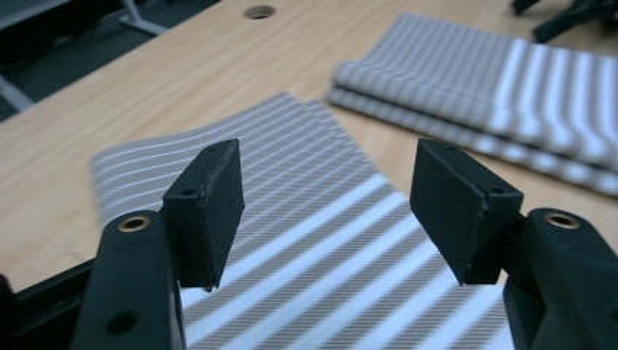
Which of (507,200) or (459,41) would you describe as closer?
(507,200)

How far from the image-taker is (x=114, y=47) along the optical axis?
5.316 ft

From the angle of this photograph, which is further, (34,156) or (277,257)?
(34,156)

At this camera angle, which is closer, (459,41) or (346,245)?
(346,245)

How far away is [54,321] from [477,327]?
215 mm

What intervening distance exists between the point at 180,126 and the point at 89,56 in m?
1.673

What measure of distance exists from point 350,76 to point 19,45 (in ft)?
6.016

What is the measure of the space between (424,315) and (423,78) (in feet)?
0.833

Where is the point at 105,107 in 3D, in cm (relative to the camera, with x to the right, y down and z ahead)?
(-22.1, -7.3, 34.3)

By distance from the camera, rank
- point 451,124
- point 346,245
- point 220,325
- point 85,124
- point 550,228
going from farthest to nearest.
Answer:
1. point 85,124
2. point 451,124
3. point 346,245
4. point 220,325
5. point 550,228

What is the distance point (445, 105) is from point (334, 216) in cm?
14.2

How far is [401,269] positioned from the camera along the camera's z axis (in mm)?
220

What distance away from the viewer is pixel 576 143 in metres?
0.245

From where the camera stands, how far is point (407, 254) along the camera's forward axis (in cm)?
22.6

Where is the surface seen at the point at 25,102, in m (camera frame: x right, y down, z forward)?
(-1.173, -0.297, 1.302)

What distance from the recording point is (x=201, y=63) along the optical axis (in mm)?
392

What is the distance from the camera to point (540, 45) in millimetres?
389

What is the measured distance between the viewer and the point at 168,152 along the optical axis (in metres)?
0.297

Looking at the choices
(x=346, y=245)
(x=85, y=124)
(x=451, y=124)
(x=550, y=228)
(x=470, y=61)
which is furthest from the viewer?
(x=470, y=61)

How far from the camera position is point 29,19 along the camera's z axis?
4.695ft

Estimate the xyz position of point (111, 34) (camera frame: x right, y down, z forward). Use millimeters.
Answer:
(-1071, -766, 1709)

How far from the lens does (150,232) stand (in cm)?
6.8

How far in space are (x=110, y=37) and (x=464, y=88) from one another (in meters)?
1.946
